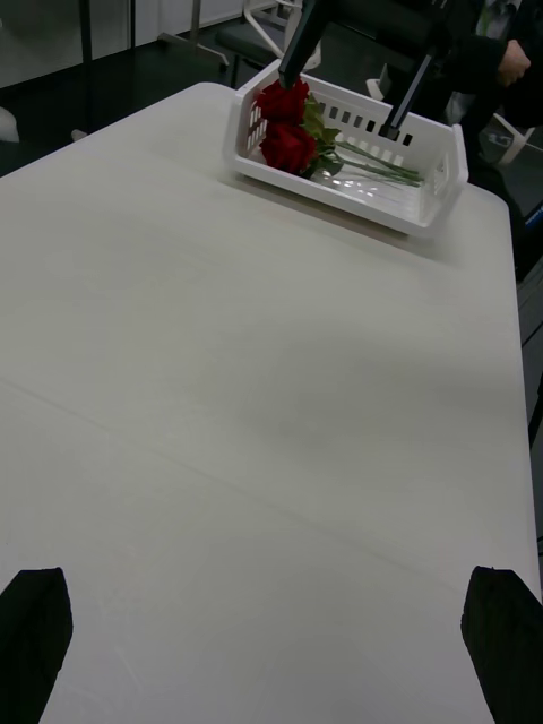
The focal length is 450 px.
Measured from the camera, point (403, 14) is 0.29 m away.
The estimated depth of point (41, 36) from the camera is 2.31 m.
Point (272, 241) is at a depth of 0.63 m.
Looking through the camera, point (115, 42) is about 2.91 m away.
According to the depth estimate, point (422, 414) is 0.48 m from the camera.
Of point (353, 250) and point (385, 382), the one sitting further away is point (353, 250).
